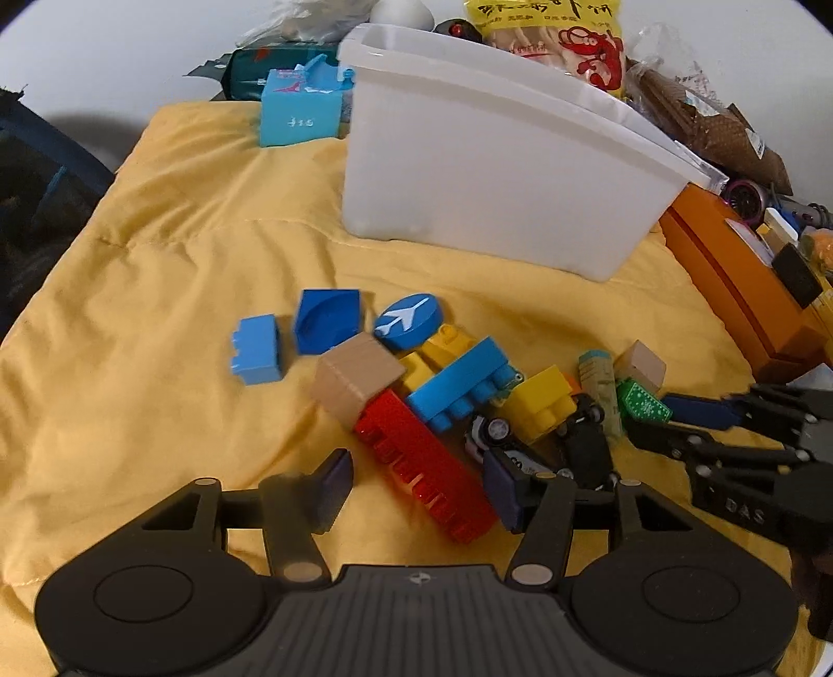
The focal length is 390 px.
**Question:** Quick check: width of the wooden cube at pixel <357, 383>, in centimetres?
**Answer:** 4.0 centimetres

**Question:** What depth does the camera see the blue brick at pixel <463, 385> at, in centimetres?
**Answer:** 17.1 centimetres

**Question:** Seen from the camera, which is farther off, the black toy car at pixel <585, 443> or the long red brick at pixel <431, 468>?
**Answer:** the black toy car

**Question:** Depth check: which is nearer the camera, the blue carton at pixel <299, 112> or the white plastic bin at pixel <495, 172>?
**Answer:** the white plastic bin

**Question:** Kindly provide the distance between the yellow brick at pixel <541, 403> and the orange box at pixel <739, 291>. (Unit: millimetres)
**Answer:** 347 millimetres

